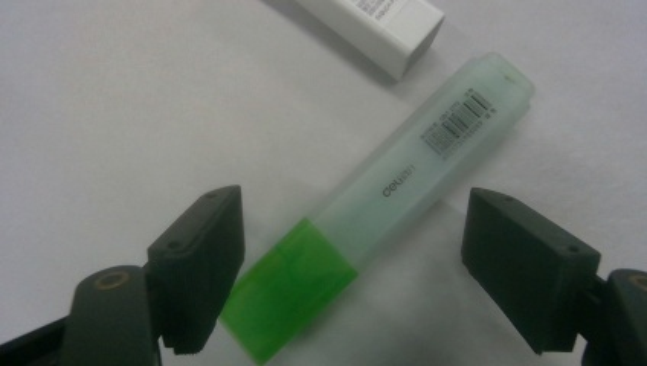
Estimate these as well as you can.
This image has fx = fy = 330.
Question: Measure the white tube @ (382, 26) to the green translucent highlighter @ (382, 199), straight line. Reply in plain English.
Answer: That's roughly 5.3 centimeters.

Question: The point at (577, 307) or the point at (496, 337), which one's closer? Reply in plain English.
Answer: I'd say the point at (577, 307).

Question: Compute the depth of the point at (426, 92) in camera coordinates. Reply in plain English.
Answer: 11.9 centimeters, roughly.

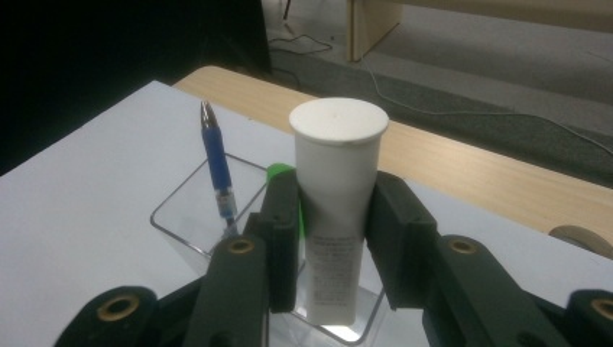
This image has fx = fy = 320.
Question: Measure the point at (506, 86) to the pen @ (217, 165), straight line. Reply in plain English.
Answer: That's roughly 167.5 centimeters.

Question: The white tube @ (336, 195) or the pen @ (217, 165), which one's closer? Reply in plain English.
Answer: I'd say the white tube.

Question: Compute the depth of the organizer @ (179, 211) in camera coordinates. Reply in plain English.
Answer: 18.8 centimeters, roughly.

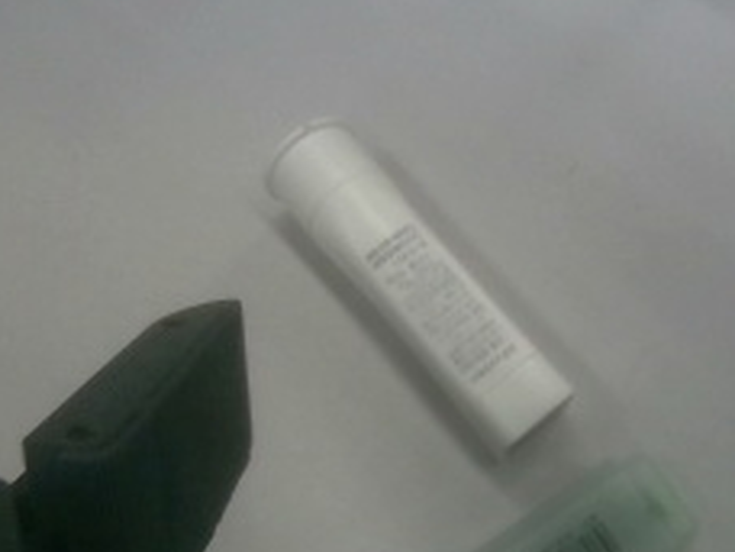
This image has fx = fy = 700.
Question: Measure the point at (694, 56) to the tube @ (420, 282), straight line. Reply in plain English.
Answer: That's roughly 11.3 centimeters.

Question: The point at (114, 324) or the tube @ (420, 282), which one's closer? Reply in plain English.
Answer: I'd say the tube @ (420, 282).

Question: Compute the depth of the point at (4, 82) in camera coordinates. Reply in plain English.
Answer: 22.5 centimeters, roughly.

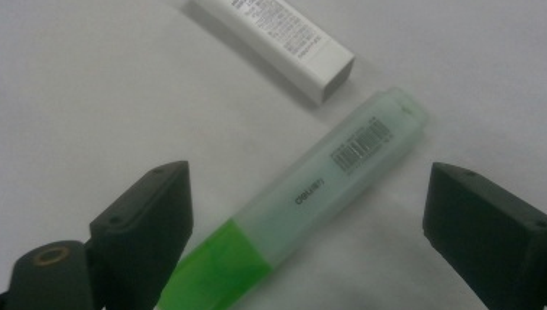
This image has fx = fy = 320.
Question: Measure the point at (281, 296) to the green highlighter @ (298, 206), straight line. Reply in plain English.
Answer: That's roughly 3.7 centimeters.

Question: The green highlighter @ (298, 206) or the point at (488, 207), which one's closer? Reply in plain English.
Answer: I'd say the point at (488, 207).

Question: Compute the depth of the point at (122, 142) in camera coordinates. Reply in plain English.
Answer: 14.2 centimeters, roughly.

